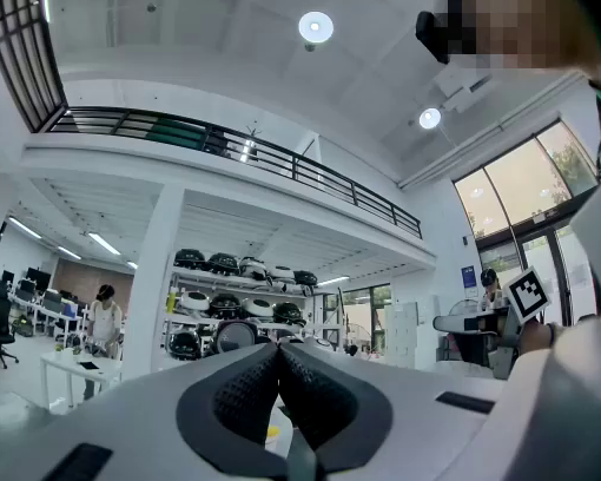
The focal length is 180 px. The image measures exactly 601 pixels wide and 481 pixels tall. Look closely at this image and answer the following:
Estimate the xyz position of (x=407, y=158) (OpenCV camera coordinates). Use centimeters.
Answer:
(331.9, -255.0, 504.8)

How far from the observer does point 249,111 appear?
351.3 cm

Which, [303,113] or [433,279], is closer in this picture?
[303,113]

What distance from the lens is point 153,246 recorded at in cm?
122.1

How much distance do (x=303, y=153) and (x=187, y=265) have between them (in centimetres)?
401.5

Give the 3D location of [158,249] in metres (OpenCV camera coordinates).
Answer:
(-1.201, 0.052, 1.237)

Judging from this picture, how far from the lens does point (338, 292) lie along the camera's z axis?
2.250m

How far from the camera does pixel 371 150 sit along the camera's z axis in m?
4.430

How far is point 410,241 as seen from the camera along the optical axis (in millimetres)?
3467

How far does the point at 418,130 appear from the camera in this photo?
4.082 m

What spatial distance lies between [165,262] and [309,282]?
1.540 m

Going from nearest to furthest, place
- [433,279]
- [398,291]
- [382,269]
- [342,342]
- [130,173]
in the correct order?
1. [130,173]
2. [342,342]
3. [433,279]
4. [398,291]
5. [382,269]

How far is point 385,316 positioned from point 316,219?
13.071 feet

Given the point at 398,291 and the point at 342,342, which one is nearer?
the point at 342,342

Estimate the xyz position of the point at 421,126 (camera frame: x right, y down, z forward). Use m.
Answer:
(3.215, -3.002, 3.969)

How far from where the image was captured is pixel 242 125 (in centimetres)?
381.1

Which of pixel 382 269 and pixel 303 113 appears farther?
pixel 382 269

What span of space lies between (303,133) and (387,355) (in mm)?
6128

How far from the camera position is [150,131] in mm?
1715

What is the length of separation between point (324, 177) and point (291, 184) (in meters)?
1.047

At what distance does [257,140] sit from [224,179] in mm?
1171

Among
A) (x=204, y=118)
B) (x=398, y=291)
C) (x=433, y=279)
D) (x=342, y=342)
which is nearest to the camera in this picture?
(x=342, y=342)

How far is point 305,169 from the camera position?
287.2 cm
